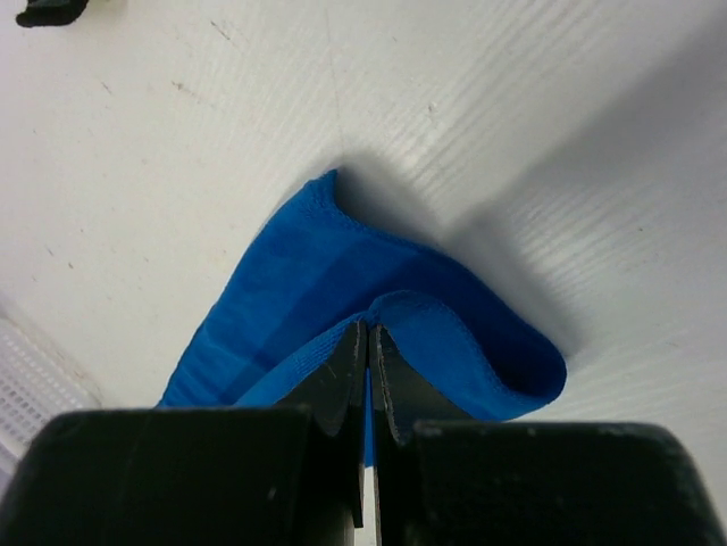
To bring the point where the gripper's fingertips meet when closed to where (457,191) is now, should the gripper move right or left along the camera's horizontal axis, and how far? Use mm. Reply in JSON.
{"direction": "right", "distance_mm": 34}

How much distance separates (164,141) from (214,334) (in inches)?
5.59

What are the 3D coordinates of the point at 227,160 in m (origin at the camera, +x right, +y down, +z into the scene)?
(-0.073, -0.060, 0.224)

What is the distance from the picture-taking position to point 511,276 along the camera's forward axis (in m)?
0.180

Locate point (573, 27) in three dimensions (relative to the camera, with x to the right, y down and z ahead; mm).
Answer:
(57, -71, 125)

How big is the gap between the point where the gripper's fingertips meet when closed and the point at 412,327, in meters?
0.041

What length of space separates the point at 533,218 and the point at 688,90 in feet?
0.191

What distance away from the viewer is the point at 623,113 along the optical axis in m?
0.130

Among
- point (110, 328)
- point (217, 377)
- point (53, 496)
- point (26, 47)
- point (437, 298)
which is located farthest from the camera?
point (110, 328)

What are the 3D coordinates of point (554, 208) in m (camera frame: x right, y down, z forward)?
(0.064, -0.025, 0.156)

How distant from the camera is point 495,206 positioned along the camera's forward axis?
167mm

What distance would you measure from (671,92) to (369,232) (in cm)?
11.6

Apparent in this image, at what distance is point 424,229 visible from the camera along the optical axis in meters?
0.188

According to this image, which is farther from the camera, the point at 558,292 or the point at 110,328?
the point at 110,328

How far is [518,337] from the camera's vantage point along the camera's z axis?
191mm

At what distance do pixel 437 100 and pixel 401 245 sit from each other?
61 millimetres

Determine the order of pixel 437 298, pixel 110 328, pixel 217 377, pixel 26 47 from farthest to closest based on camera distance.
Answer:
pixel 110 328 > pixel 217 377 > pixel 26 47 > pixel 437 298

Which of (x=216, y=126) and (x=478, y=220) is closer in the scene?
(x=478, y=220)

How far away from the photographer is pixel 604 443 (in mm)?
32

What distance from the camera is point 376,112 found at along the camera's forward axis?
0.557ft

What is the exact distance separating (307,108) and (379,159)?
37 millimetres

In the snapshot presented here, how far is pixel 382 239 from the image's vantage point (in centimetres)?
19.4

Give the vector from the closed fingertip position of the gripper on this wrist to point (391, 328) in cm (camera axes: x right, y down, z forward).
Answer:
(0.9, 0.2, 3.6)

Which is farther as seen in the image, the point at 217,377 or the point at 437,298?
the point at 217,377

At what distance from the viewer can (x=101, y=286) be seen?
389 millimetres

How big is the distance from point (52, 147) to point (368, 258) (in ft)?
0.820

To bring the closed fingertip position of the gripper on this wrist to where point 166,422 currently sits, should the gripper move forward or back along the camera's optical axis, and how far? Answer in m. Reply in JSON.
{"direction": "back", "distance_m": 0.116}
